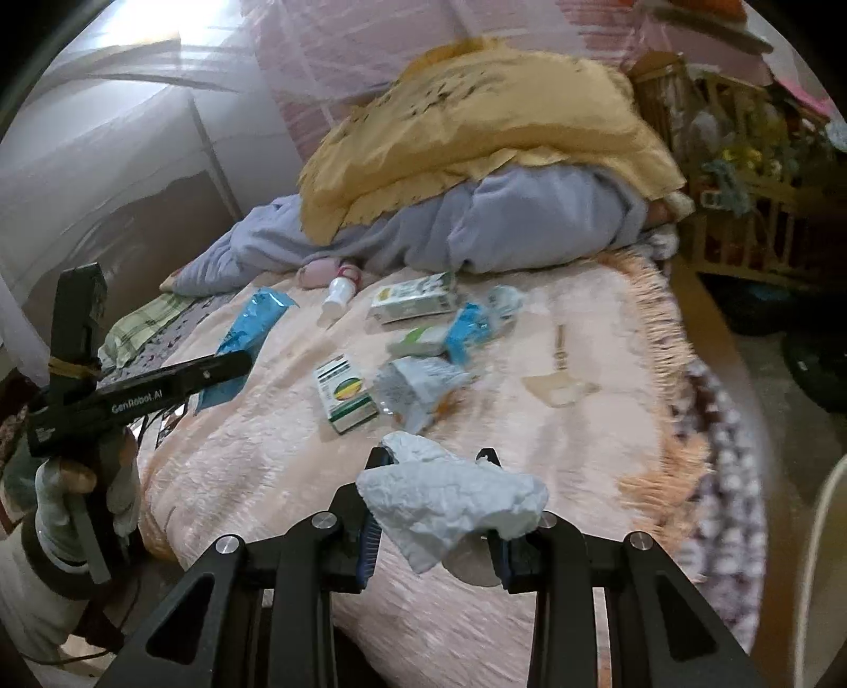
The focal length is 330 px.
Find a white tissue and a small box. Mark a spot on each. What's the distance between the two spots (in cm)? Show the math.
White tissue: pixel (433, 498), depth ~ 7.9 cm
Small box: pixel (348, 405), depth ~ 31.3 cm
Gap across the image ~ 7.7 cm
Depth gap = 31.3 - 7.9 = 23.4 cm
Straight-line distance = sqrt(gap across the image**2 + depth gap**2) = sqrt(7.7**2 + 23.4**2) = 24.6 cm
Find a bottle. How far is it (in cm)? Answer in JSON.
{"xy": [345, 285], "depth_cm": 53.3}
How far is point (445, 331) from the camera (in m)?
0.348
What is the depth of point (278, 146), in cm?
137.0
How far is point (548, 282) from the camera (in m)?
0.372
